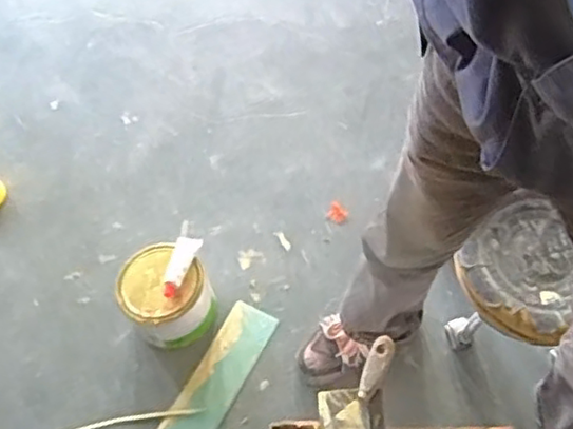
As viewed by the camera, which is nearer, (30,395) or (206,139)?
(30,395)

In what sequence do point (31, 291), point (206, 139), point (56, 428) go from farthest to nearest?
point (206, 139), point (31, 291), point (56, 428)

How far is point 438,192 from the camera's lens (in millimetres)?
766

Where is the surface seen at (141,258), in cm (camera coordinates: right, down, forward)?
(-27.2, 8.1, 136.3)

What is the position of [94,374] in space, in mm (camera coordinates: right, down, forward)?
(-357, 299, 1383)

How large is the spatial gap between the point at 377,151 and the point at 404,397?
0.565 meters

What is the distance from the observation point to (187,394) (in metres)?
1.354

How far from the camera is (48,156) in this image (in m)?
1.674

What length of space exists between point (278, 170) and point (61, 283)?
20.31 inches

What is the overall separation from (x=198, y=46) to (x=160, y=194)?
1.516ft

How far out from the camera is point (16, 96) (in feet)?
5.864

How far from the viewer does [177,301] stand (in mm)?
1307

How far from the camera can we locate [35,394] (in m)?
1.377

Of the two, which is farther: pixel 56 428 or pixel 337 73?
pixel 337 73

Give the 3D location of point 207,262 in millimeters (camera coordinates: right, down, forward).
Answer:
(-163, 99, 1494)

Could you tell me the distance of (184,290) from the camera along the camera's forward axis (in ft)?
4.315

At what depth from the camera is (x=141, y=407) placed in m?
1.351

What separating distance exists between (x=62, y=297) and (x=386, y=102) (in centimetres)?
84.7

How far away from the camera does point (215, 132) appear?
1.672 meters

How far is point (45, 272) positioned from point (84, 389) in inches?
11.02

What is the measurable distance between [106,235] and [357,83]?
2.282ft

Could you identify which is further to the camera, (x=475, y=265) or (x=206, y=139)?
(x=206, y=139)

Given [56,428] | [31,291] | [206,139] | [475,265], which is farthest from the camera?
[206,139]
